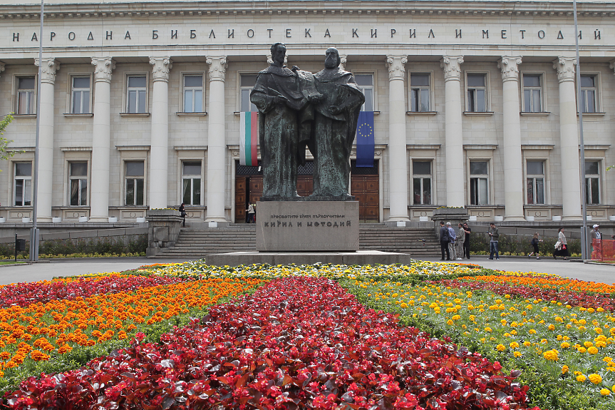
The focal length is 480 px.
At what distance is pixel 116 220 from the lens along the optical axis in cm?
3161

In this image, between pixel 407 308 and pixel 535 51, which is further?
pixel 535 51

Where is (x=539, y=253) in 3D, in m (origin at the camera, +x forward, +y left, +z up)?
(24.67, -11.92, -2.49)

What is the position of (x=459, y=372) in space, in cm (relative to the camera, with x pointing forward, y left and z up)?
(287, -91, -100)

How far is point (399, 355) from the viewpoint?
10.7 ft

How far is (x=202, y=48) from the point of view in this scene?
31547mm

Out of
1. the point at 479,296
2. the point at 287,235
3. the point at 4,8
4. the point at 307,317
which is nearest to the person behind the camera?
the point at 307,317

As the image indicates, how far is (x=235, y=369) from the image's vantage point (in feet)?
9.74

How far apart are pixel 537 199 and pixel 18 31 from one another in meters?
36.8

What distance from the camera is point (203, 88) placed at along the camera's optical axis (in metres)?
33.3

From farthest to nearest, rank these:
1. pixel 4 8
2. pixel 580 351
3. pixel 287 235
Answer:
pixel 4 8
pixel 287 235
pixel 580 351

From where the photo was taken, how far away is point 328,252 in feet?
36.8

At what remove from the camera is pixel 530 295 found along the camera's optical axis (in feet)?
21.8

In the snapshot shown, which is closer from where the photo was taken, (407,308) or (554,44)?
(407,308)

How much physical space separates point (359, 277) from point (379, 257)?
2.27m

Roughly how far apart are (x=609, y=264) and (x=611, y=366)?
17.6 m

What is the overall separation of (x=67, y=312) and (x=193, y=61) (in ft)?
98.6

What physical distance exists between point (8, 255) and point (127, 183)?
998 centimetres

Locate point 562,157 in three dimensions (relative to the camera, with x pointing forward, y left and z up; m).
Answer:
(32.16, -17.12, 3.20)

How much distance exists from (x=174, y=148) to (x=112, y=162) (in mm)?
4357

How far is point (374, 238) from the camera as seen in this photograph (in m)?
25.8

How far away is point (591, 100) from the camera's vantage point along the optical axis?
3359 centimetres

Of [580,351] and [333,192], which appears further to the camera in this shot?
[333,192]
